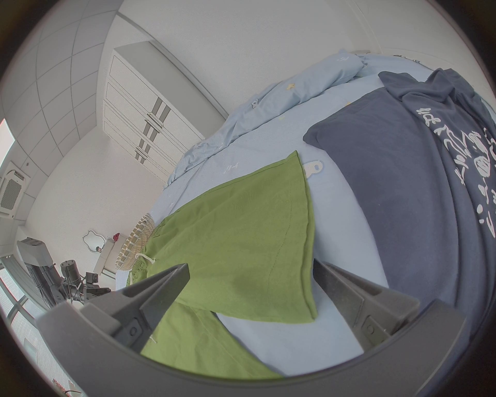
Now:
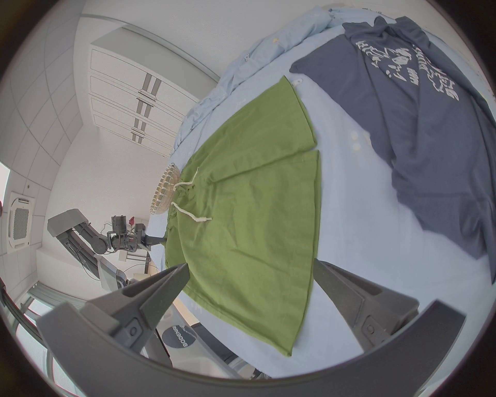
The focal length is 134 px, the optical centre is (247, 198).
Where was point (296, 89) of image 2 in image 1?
[311, 188]
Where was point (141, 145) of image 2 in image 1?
[142, 165]
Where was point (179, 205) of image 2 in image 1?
hidden
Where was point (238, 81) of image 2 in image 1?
[239, 132]
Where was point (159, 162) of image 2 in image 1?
[156, 187]
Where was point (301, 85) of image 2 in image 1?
[322, 182]
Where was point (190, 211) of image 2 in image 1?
hidden
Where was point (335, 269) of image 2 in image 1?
on the gripper
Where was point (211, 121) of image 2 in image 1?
[200, 175]
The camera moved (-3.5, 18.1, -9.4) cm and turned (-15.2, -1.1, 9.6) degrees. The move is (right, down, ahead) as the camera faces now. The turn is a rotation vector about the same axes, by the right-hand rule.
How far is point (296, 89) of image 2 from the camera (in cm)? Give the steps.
In image 1: (311, 188)
Lens distortion: too large to triangulate
Estimated depth ≈ 24.0 cm
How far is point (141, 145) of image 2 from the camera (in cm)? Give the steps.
In image 1: (142, 165)
Lens distortion: too large to triangulate
Estimated depth ≈ 192.1 cm
